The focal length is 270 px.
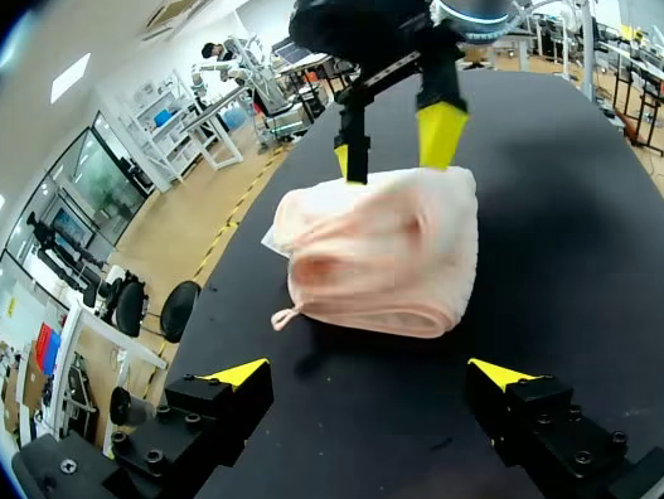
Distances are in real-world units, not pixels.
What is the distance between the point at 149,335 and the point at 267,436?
213.3 centimetres

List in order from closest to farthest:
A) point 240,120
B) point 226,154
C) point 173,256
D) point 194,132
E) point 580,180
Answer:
point 580,180
point 173,256
point 194,132
point 226,154
point 240,120

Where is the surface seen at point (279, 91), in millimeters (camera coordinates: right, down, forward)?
(-598, -1652, 2414)

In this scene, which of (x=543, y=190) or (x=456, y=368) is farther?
(x=543, y=190)

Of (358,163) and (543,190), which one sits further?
(543,190)

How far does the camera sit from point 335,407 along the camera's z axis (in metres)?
0.205

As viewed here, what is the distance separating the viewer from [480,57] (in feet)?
7.512

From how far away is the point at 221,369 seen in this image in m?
0.279

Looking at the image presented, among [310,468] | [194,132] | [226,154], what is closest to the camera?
[310,468]

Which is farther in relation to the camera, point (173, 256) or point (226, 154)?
point (226, 154)

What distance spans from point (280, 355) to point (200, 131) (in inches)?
175.95

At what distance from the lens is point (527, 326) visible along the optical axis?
0.175m

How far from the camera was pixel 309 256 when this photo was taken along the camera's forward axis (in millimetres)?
232

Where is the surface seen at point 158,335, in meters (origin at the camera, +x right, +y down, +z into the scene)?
(-1.360, 0.628, 1.660)

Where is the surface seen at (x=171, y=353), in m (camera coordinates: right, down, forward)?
(-1.115, 0.678, 1.486)

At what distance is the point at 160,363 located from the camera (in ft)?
4.616

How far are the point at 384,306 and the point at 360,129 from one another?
0.155 m

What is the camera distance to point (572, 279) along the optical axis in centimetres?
17.5

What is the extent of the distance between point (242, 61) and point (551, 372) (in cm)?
305.5

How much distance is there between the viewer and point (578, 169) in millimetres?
238

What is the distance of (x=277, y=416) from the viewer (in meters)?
0.219

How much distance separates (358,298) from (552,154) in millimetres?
353

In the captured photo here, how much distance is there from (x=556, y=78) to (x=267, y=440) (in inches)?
37.78
